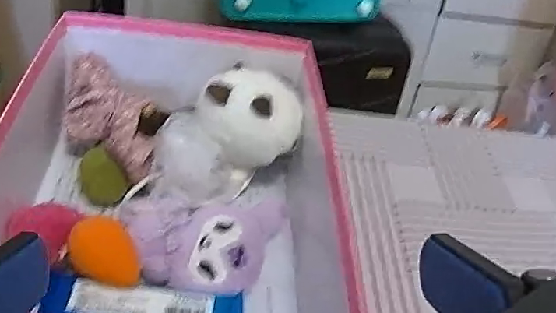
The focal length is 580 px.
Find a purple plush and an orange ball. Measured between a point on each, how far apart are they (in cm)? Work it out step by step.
Purple plush: pixel (209, 250), depth ≈ 36.2 cm
Orange ball: pixel (101, 247), depth ≈ 33.8 cm
Offset in the image plane ≈ 6.5 cm
Depth offset = 36.2 - 33.8 = 2.4 cm
Distance = √(offset in the image plane² + depth offset²) = √(6.5² + 2.4²) = 6.9 cm
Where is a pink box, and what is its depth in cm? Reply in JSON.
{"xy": [157, 57], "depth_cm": 47.4}
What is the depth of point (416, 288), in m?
0.406
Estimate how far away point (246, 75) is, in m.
0.440
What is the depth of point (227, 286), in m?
0.353
